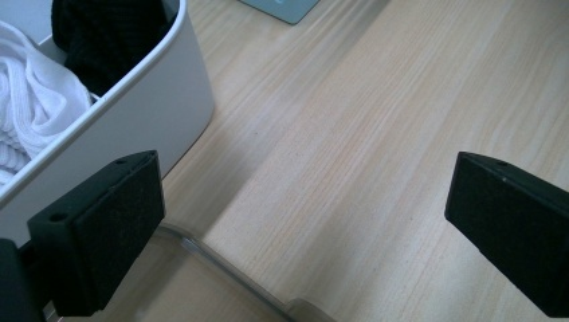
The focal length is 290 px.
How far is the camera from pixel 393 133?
0.599 ft

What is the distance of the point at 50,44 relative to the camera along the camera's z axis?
149 mm

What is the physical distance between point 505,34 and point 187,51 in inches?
8.94

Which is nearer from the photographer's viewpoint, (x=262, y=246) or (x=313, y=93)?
(x=262, y=246)

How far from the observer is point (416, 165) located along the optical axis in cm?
17.3

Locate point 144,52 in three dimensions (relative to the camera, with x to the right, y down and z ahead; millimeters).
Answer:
(-68, -52, 140)

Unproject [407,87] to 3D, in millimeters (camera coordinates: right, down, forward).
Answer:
(83, -50, 197)

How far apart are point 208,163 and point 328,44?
123 mm

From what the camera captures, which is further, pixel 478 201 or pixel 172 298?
pixel 172 298

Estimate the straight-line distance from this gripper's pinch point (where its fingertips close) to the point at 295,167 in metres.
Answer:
0.06

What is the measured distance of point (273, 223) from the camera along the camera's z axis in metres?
0.16

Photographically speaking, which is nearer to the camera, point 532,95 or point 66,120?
point 66,120

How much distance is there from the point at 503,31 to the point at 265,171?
0.677ft

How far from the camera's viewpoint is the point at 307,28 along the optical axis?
0.729ft

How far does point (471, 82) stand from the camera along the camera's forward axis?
0.20 metres

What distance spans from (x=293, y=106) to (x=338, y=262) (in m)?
0.10

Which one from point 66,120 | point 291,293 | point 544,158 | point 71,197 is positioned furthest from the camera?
point 544,158

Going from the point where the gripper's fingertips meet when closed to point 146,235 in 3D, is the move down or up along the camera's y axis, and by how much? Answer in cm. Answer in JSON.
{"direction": "down", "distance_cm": 1.8}

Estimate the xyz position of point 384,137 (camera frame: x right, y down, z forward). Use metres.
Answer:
(0.062, -0.015, 0.182)

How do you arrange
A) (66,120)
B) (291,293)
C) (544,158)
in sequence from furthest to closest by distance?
(544,158), (291,293), (66,120)

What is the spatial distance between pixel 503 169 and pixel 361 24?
18.2cm

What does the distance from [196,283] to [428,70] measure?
20.0 centimetres

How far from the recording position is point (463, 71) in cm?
20.1

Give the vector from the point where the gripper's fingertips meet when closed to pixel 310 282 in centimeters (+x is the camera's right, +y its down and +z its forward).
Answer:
(0.4, 6.0, 3.7)

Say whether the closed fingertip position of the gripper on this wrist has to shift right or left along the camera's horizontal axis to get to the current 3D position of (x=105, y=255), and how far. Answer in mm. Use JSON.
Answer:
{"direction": "left", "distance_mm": 48}

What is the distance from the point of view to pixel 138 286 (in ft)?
0.49

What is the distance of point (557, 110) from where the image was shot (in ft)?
0.61
